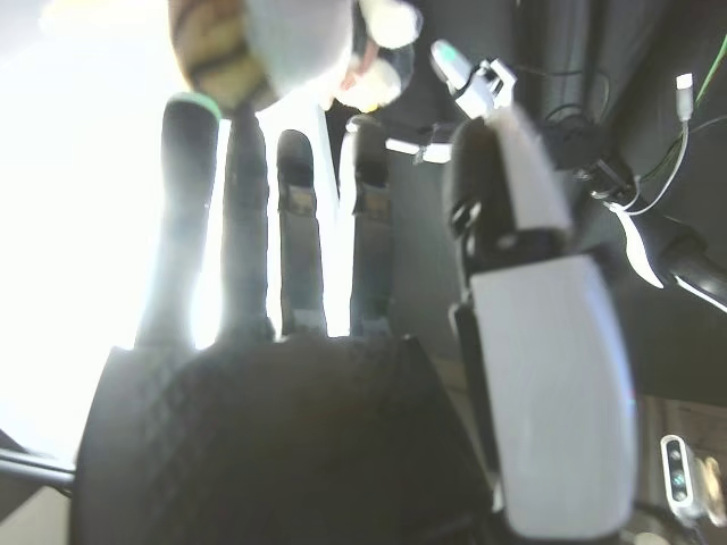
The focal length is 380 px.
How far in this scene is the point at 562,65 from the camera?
2.719ft

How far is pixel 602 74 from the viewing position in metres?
0.81
